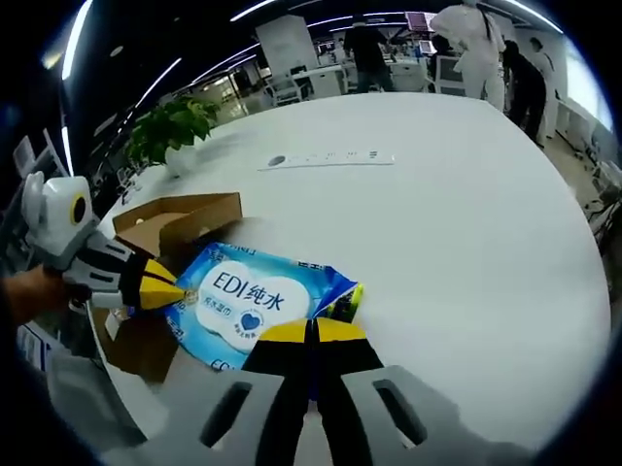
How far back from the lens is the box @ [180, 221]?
Approximately 200 mm.
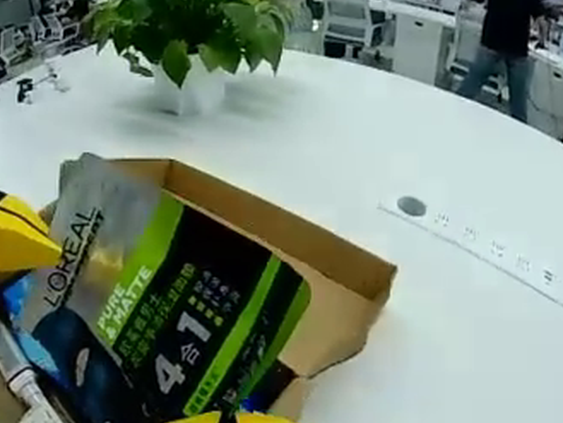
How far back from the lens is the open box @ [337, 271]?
Approximately 336 mm.
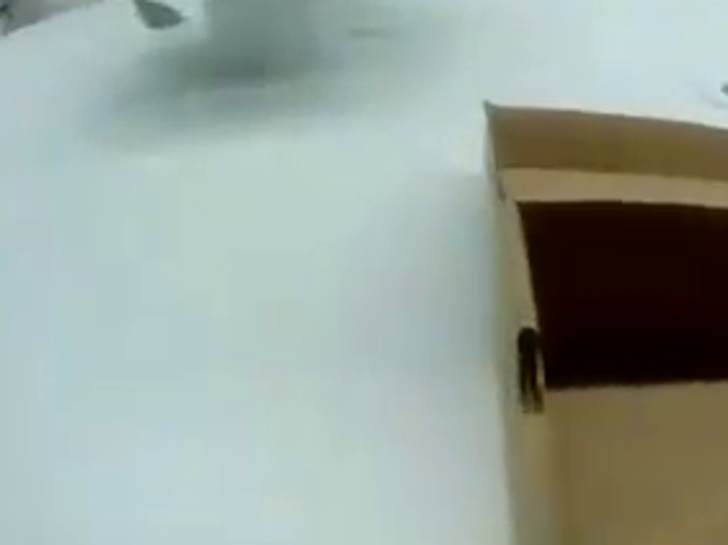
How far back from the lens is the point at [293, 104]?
Approximately 462 mm.
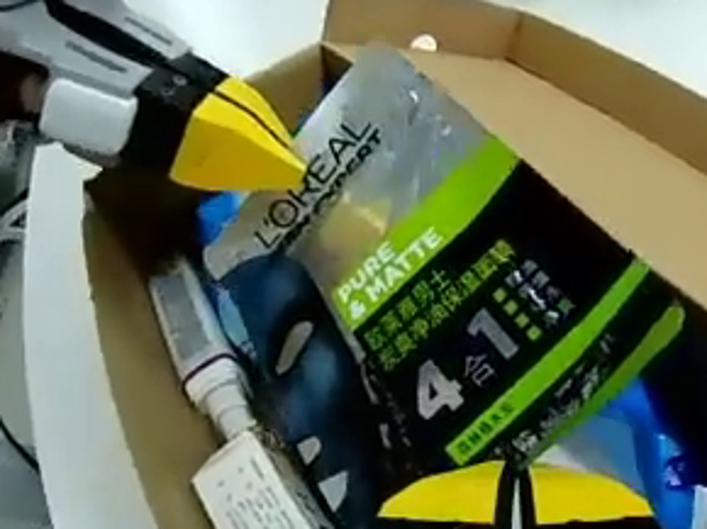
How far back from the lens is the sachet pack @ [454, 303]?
Approximately 143 mm.
